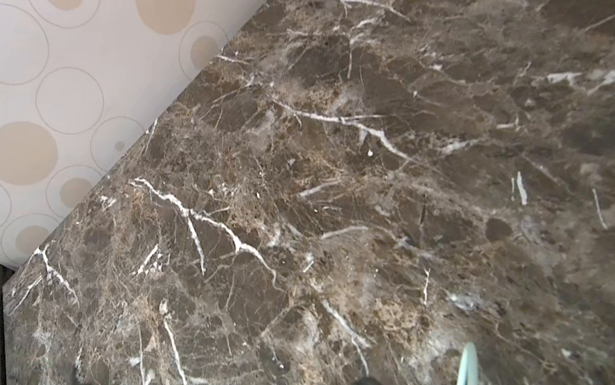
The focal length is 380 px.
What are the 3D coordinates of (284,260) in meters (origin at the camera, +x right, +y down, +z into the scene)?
(-0.024, 0.059, 0.353)

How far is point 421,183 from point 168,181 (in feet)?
1.03

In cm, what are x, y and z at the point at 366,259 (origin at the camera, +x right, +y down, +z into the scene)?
(4.4, 5.1, 32.5)

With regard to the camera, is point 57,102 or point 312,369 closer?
point 312,369

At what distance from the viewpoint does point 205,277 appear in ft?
1.24

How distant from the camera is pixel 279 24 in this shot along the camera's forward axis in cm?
56.7

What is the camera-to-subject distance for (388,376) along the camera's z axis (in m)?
0.28

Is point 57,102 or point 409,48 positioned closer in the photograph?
point 409,48

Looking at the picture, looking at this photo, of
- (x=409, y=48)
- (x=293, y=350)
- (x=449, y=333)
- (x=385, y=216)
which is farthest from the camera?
(x=409, y=48)

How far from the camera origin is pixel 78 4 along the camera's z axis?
0.49 m

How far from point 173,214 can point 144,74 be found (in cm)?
29.0

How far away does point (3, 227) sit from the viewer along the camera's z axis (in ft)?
1.80

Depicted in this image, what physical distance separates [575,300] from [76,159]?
649 millimetres

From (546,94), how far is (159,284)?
0.39 m

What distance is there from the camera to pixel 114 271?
43.7cm

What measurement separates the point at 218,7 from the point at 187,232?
0.42 m

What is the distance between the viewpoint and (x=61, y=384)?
0.38m

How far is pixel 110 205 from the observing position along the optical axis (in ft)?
1.69

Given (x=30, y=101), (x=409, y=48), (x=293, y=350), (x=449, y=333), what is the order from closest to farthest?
(x=449, y=333) → (x=293, y=350) → (x=409, y=48) → (x=30, y=101)

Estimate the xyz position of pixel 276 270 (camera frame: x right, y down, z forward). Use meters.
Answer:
(-0.031, 0.067, 0.351)

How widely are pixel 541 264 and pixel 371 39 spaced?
0.29m

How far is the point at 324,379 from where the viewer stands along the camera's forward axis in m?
0.29

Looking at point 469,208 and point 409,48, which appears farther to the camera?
point 409,48
